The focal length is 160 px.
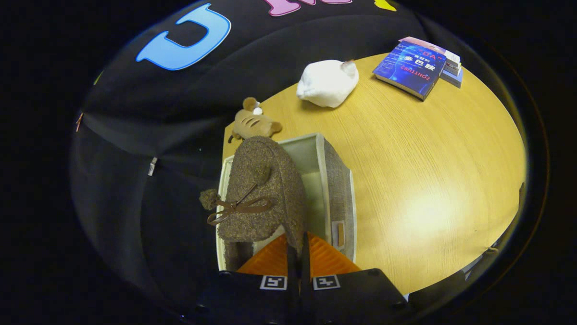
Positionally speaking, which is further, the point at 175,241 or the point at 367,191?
the point at 175,241

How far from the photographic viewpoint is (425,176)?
0.727 feet

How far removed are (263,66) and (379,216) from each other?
0.632 m

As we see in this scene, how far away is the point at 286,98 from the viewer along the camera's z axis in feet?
1.711

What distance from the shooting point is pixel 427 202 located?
0.661ft

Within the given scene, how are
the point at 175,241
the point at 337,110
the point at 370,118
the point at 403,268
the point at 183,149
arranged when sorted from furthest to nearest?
the point at 183,149
the point at 175,241
the point at 337,110
the point at 370,118
the point at 403,268

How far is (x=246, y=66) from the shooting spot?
0.459 metres

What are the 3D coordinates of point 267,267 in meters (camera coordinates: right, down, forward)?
(-0.015, 0.075, 0.077)

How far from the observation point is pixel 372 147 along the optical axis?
0.308 meters

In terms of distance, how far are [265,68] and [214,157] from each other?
63.5 cm

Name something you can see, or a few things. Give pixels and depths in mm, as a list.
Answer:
- wooden counter [420,184]: 223 mm
- fabric storage box [337,184]: 185 mm

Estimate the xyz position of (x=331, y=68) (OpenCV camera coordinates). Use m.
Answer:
(0.097, -0.265, 0.308)

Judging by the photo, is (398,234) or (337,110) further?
(337,110)

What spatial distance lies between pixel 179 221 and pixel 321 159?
0.829m

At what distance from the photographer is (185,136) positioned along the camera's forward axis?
685mm

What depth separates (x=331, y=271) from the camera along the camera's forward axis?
0.228 ft

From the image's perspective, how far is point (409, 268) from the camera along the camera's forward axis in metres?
0.163

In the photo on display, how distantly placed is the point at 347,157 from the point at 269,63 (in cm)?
47.2
